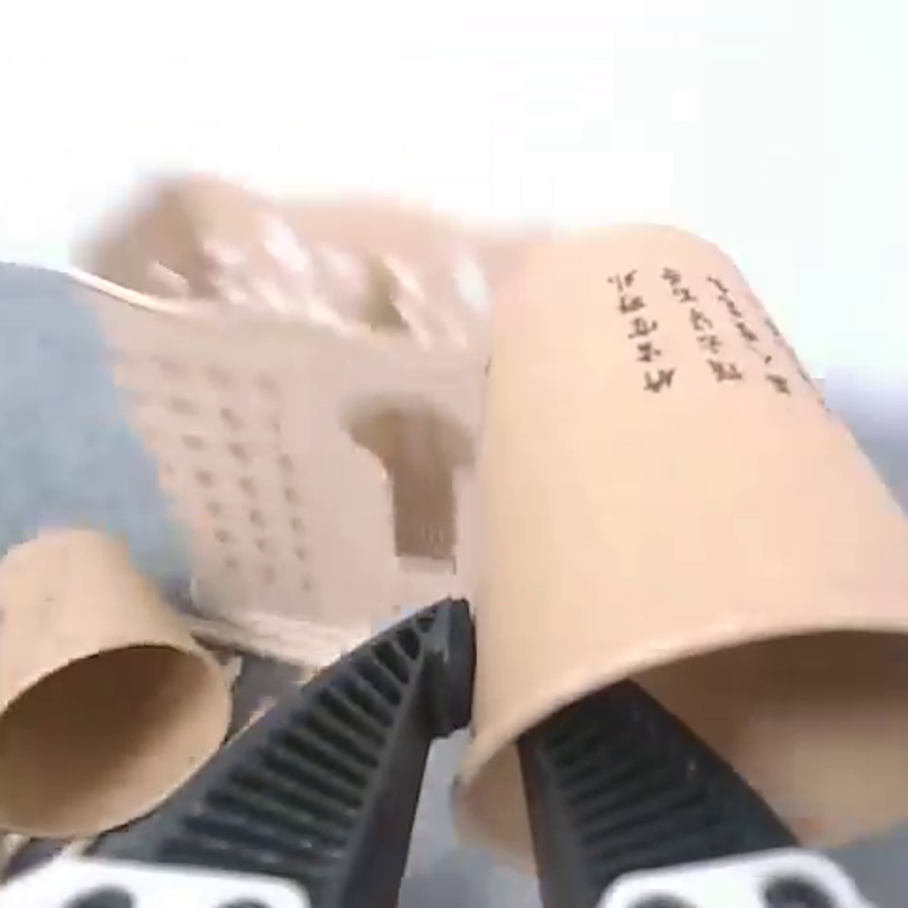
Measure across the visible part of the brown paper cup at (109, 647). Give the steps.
Physical size ~ 9.6 cm
Edge pixels: (88, 834), (121, 545)
Size in the image = sqrt((121 - 88)**2 + (834 - 545)**2) = 291 px
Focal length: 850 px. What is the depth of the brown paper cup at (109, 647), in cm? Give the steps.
Depth = focal length * physical size / size in the image = 850 * 9.6 / 291 = 28.0 cm
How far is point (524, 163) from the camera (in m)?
0.42
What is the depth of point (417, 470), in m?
0.28
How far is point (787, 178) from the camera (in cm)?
40.8
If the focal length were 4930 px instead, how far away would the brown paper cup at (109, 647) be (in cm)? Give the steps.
Depth = focal length * physical size / size in the image = 4930 * 9.6 / 291 = 162.6 cm
